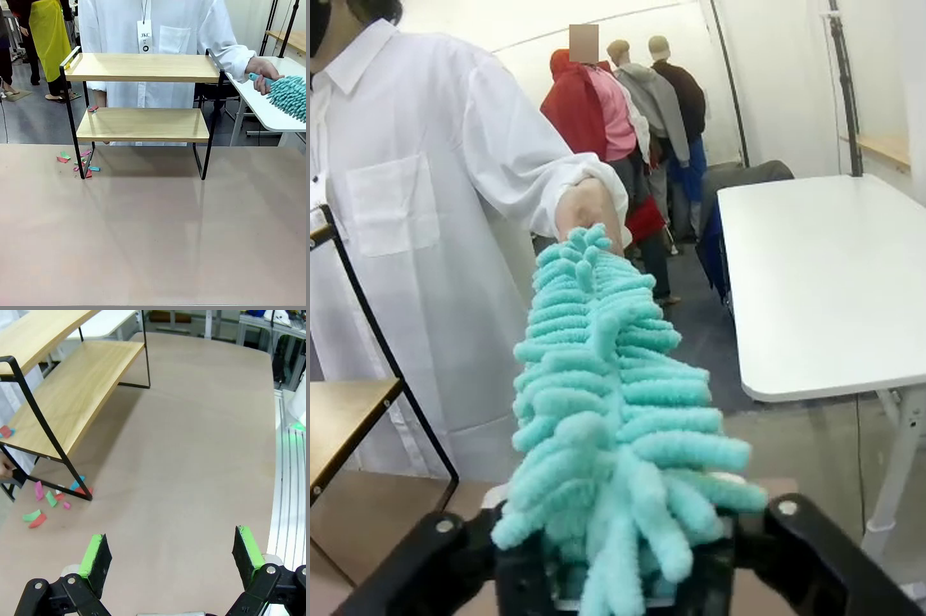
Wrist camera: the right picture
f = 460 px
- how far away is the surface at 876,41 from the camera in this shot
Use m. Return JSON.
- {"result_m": 2.62}
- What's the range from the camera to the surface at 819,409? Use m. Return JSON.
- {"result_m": 1.62}
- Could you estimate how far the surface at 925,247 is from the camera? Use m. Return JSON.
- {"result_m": 0.82}
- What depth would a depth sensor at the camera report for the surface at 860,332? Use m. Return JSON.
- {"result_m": 0.63}
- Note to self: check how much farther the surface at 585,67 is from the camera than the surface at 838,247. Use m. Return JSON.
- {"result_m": 1.17}
